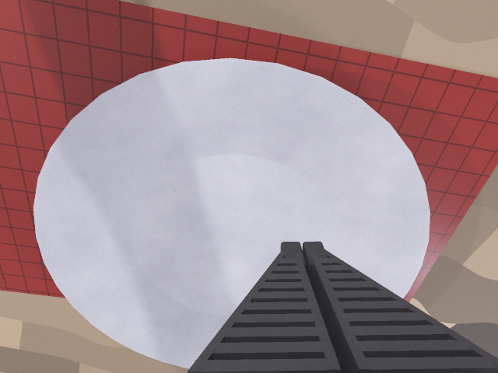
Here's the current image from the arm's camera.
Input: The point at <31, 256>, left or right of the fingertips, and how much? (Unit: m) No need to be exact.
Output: left by 0.19 metres
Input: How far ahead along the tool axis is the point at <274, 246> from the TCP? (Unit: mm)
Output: ~73 millimetres
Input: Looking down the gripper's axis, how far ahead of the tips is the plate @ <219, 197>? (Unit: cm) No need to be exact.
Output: ~7 centimetres
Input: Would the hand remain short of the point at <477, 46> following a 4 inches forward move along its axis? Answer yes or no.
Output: no
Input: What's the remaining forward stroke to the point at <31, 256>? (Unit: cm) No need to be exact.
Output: ~8 centimetres
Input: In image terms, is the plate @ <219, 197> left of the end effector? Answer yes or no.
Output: yes
